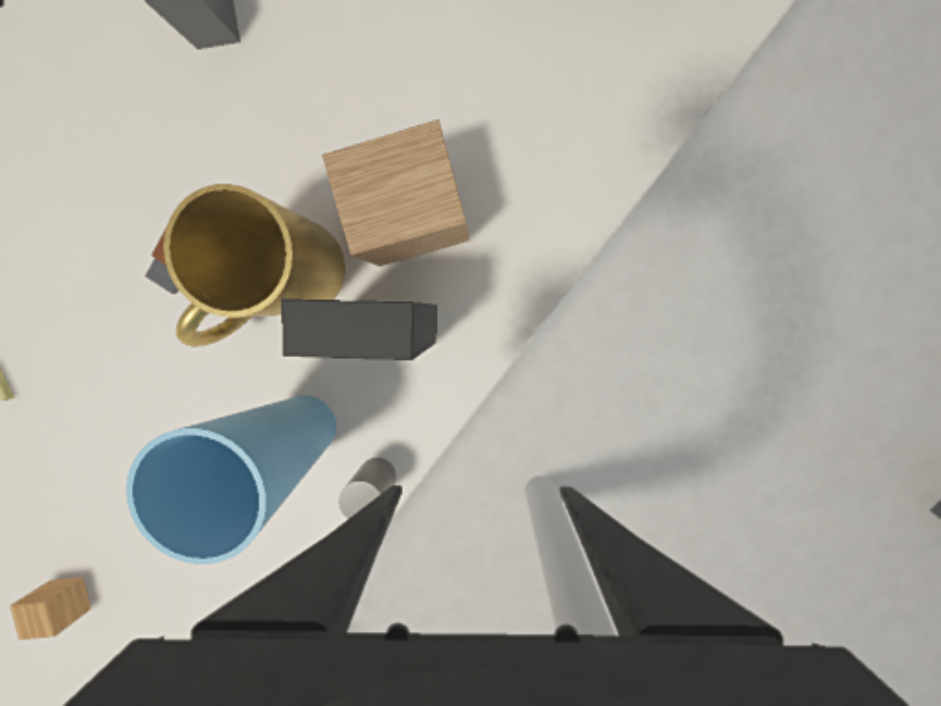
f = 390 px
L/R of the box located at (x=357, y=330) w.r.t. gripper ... Left.
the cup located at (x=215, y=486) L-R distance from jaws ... Left by 15 centimeters.
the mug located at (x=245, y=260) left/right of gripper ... Left.
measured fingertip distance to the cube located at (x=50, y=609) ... 36 centimeters.
